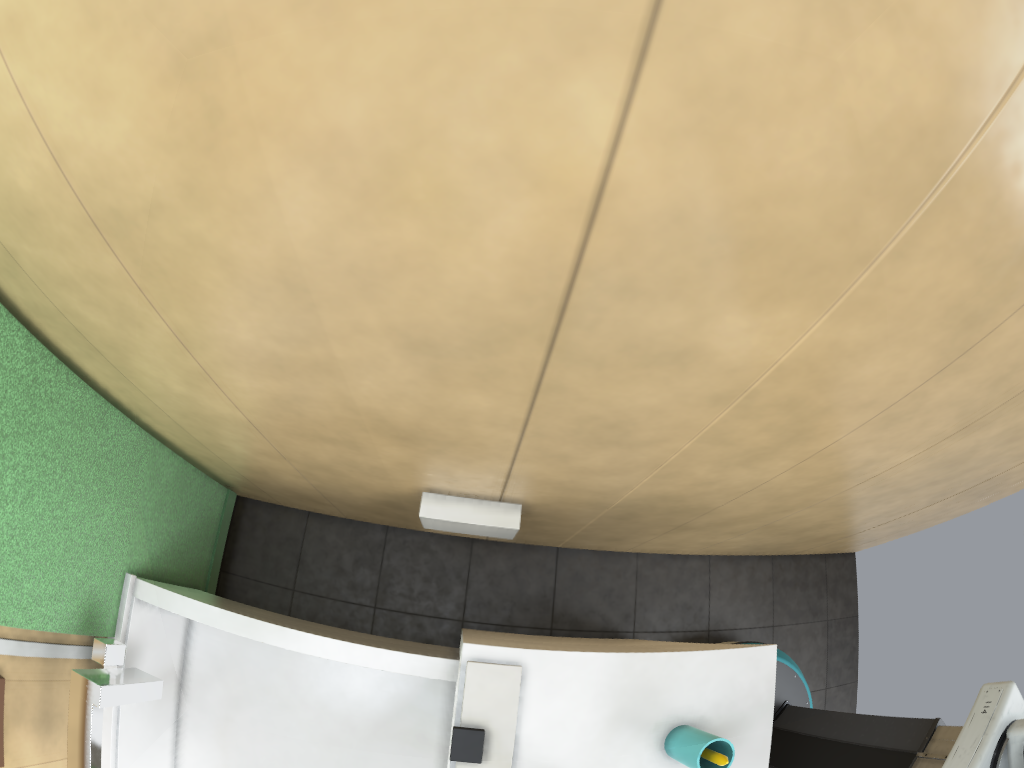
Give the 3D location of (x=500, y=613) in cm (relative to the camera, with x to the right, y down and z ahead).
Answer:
(-3.9, 77.4, 149.5)

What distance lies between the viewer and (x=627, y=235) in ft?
1.15

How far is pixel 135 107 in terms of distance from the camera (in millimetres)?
243

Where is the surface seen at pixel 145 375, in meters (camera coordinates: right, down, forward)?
(-0.652, -0.015, 0.683)

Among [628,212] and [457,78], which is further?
[628,212]

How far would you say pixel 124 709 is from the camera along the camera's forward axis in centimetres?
71.3

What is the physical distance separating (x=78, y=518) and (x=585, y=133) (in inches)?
45.06

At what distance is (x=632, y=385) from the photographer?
0.55 meters

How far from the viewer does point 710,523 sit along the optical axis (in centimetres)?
116.8

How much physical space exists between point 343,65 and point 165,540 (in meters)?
1.32

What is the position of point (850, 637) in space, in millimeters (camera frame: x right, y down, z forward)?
(1455, 1090, 1503)

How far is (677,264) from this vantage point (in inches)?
14.54

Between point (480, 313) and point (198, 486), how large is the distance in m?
1.25

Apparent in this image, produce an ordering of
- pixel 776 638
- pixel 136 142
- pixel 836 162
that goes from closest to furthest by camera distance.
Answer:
pixel 836 162
pixel 136 142
pixel 776 638

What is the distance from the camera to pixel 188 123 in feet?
0.87

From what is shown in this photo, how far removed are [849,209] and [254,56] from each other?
1.405ft

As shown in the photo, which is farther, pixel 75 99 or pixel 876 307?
pixel 876 307

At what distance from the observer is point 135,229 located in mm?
364

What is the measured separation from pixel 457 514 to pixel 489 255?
0.79m

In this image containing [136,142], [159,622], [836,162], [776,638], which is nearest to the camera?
[836,162]

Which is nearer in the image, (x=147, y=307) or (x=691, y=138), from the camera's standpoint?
(x=691, y=138)

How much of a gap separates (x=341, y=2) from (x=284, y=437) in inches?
32.20

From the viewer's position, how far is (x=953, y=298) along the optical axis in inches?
13.03
